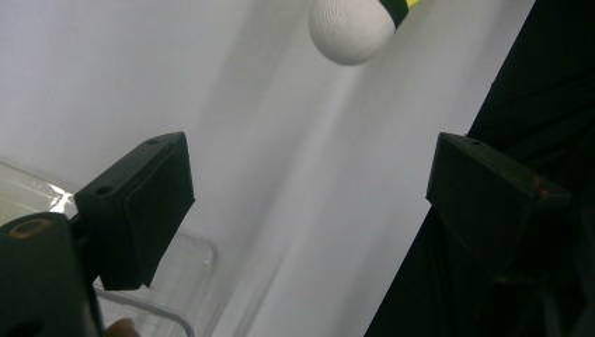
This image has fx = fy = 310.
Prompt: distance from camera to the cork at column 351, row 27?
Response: 8.6 cm

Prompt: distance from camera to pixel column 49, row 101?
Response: 16.2 cm

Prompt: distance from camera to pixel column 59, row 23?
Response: 15.7 cm

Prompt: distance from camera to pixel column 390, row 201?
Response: 19.9 cm

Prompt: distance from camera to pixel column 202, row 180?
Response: 18.0 cm

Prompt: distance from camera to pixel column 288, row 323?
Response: 20.2 cm

